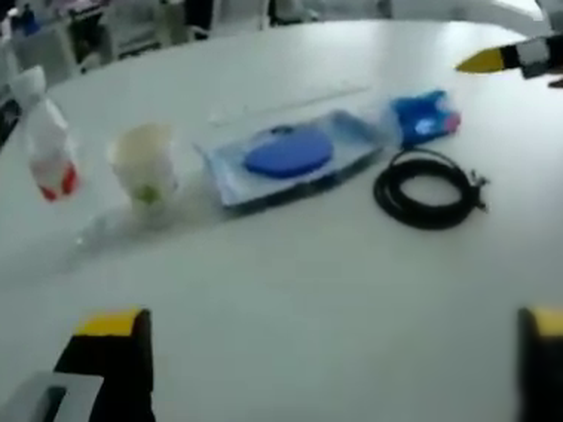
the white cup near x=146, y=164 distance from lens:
247 millimeters.
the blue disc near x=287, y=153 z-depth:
354 millimeters.
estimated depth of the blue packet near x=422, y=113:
381 millimeters.
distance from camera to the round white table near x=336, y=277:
245 millimeters.
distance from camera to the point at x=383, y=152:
367 millimeters.
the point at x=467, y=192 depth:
288 millimeters.
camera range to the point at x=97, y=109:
532 millimeters.
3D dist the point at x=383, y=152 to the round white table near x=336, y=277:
193 millimeters.
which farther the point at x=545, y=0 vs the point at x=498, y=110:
The point at x=498, y=110.
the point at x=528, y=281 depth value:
212 millimeters.
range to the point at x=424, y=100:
382 millimeters.
